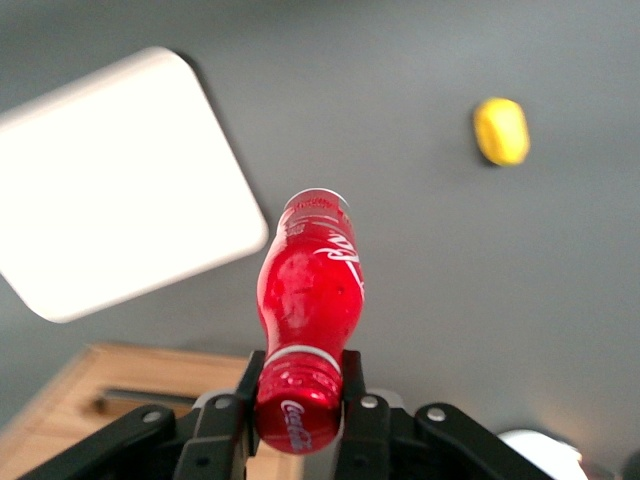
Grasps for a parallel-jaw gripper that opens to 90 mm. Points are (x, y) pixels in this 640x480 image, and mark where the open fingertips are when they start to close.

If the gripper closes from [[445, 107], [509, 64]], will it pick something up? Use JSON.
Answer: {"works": false, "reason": "misses"}

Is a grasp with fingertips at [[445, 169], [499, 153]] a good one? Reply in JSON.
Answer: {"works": false, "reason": "finger_hits_object"}

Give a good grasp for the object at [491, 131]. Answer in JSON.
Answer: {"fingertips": [[464, 144], [529, 118]]}

